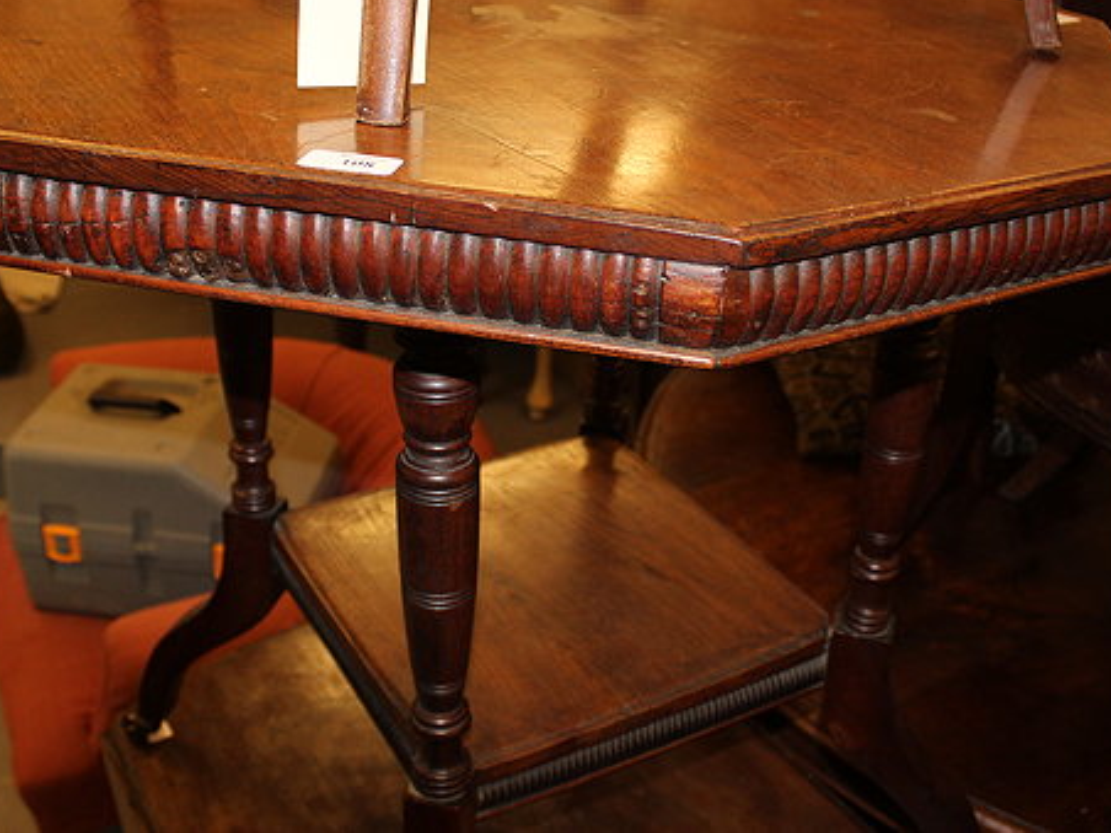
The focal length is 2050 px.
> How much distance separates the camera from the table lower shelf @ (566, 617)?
1.370m
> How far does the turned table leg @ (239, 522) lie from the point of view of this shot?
1.497m
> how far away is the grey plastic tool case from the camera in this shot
1.992m
